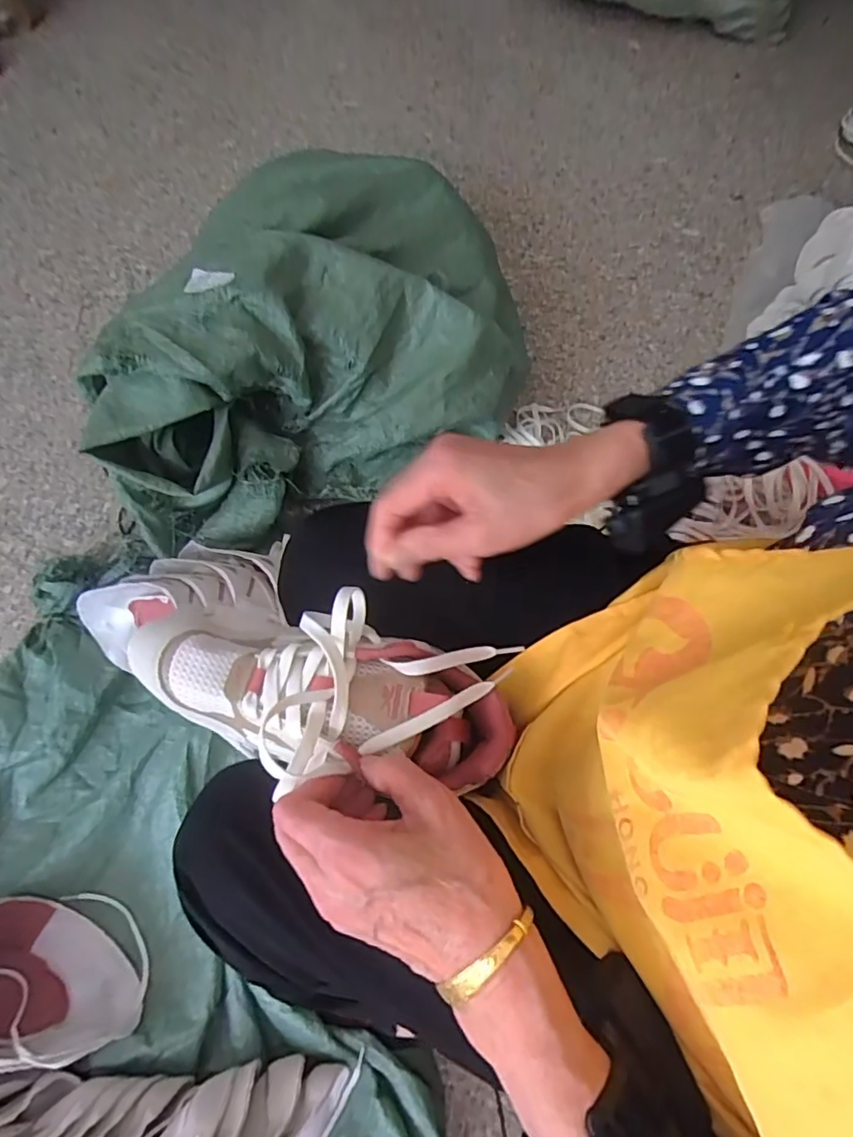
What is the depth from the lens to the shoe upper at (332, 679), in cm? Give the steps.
Opposite edges: (151, 694), (493, 684)
Actual size across the line of sight ≈ 21.6 cm
Size in pixels = √((493 - 151)² + (694 - 684)²) = 342 px
Focal length ≈ 550 px
Distance = focal length · actual size / size in pixels = 550 · 21.6 / 342 = 34.7 cm
